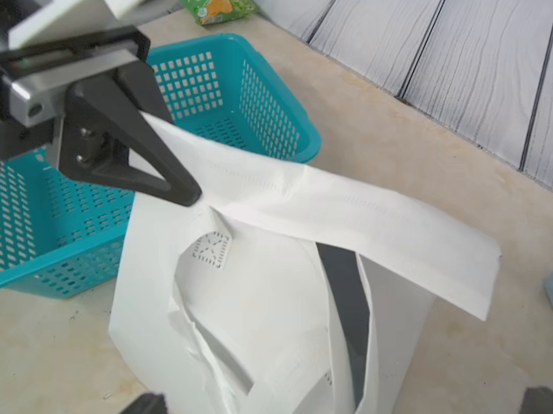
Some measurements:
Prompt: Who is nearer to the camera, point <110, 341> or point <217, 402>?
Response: point <217, 402>

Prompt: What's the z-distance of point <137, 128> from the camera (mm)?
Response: about 209 millimeters

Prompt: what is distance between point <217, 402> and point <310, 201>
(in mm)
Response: about 137 millimeters

